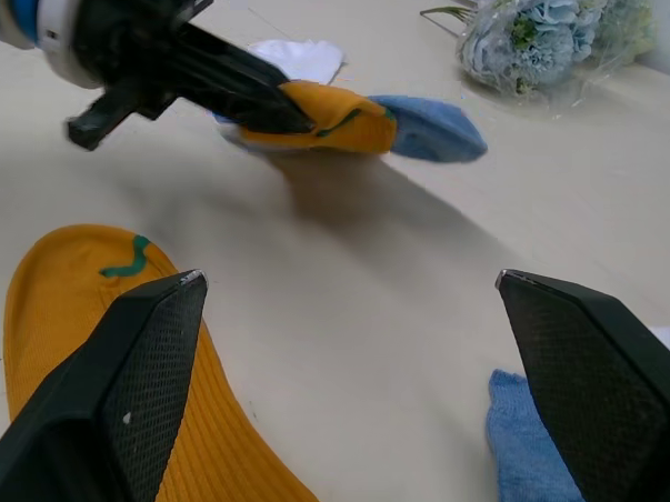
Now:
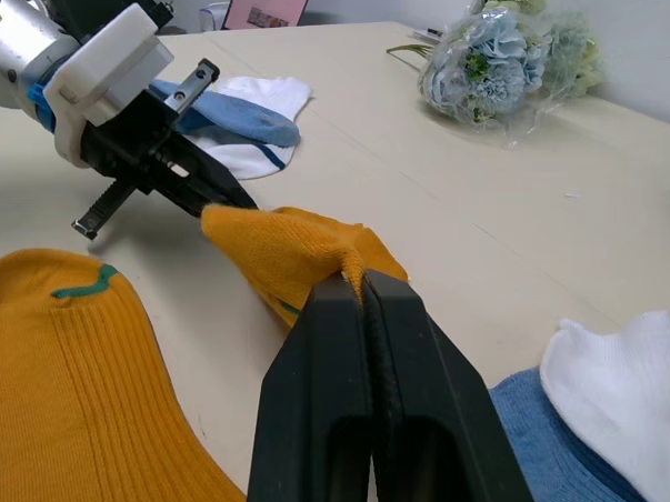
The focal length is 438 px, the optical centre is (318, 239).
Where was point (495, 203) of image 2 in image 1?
[539, 182]
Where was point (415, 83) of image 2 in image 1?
[452, 50]
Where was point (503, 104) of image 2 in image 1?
[548, 75]
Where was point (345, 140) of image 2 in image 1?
hidden
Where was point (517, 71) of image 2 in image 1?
[566, 38]
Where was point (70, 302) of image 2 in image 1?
[118, 282]
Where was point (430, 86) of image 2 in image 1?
[471, 53]
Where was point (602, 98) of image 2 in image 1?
[652, 67]
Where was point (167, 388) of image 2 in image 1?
[218, 370]
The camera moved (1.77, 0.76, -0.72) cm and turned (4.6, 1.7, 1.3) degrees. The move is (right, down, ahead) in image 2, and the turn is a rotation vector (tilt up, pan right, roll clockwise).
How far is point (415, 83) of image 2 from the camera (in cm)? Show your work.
Same point in image 1: (452, 50)
Lens distortion: small
Corrected for the turn = (452, 50) rotated by (-4.6, -1.7, -1.3) degrees = (430, 89)
Parallax in x = 430 - 415 = 15 px
Pixels from centre = 430 - 318 = 112 px
Depth = (focal length * move right - pixels from centre * move ahead) / parallax = (438 * 1.77 - 112 * (-0.72)) / 15 = (775.26 - (-80.64)) / 15 = 855.9 / 15 = 57.1 cm
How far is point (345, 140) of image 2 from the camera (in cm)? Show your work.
Same point in image 1: hidden, so can't triangulate
Depth by eye ≈ 41.5 cm
